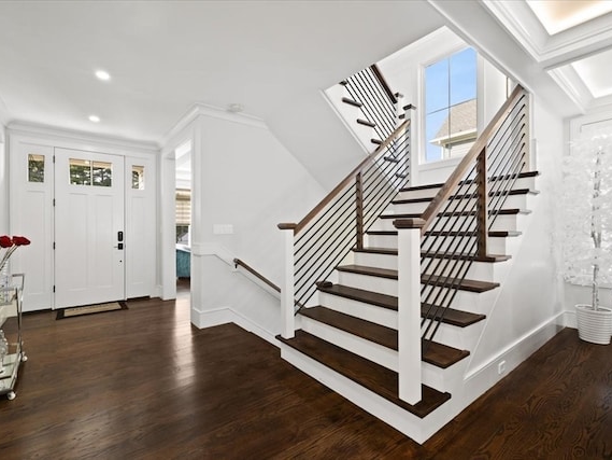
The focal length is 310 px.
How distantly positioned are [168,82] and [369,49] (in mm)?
1896

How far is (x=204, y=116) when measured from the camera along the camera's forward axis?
3525 millimetres

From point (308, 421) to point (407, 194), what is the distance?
8.85 ft

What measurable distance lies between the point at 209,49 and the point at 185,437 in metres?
2.70

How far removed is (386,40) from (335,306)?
2213mm

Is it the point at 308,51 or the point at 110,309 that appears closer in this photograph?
the point at 308,51

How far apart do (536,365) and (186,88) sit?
400cm

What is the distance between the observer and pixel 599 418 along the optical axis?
6.14 feet

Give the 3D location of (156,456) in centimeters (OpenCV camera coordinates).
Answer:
(-76, 115, 154)

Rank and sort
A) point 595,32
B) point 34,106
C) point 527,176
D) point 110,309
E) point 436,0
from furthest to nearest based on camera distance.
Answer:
1. point 110,309
2. point 34,106
3. point 527,176
4. point 595,32
5. point 436,0

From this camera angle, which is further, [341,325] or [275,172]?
[275,172]

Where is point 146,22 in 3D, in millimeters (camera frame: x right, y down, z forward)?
(-1107, -1438, 2097)

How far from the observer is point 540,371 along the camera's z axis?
2.43 m

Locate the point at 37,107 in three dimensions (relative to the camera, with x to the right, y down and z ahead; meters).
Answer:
(-3.11, -1.42, 3.46)

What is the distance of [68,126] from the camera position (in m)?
4.10

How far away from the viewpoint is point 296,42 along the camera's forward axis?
239cm

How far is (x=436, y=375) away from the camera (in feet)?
6.05

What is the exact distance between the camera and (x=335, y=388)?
2155mm

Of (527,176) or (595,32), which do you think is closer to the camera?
(595,32)

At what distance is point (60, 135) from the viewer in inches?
167

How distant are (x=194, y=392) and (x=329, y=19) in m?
2.77

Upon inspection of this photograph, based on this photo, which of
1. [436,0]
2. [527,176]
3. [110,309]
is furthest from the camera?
[110,309]

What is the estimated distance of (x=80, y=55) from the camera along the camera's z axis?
2.45 meters
